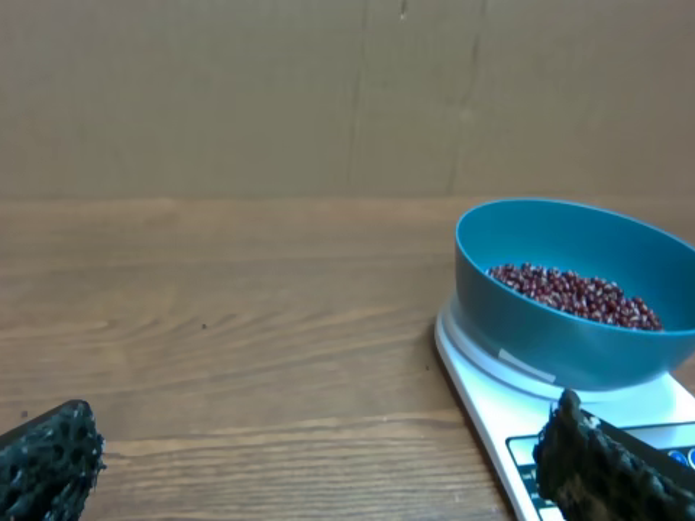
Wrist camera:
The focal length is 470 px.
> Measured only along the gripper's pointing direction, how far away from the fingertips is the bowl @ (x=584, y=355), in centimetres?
Around 14 cm to go.
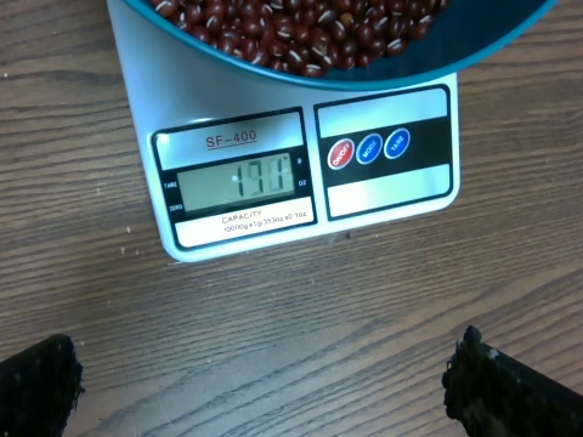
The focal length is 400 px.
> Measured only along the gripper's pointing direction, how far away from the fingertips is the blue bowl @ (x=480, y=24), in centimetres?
Around 6 cm to go.
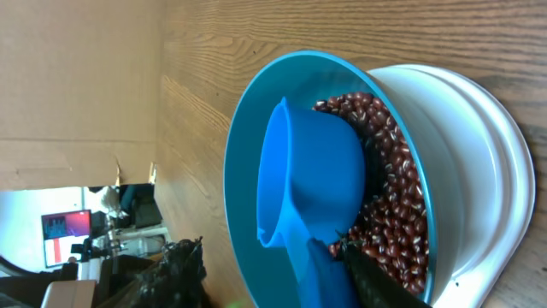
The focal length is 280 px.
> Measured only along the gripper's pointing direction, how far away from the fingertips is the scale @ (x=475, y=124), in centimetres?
Around 6 cm to go.
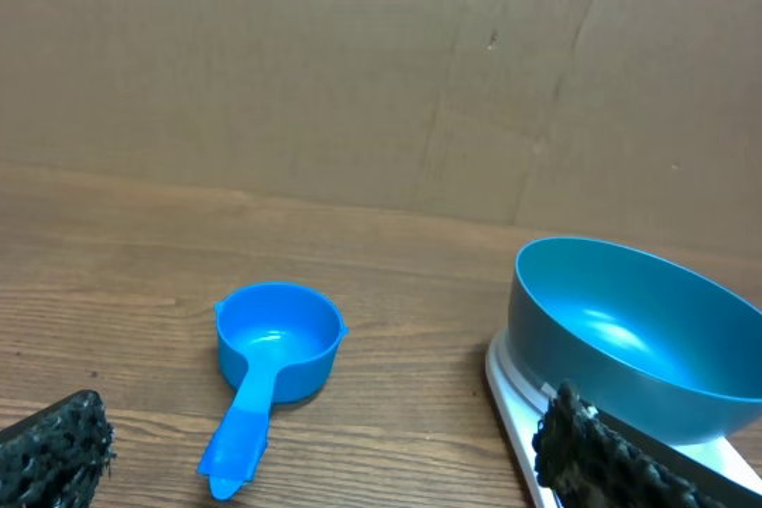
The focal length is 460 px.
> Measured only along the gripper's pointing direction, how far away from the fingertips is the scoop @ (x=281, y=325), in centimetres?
Around 23 cm to go.
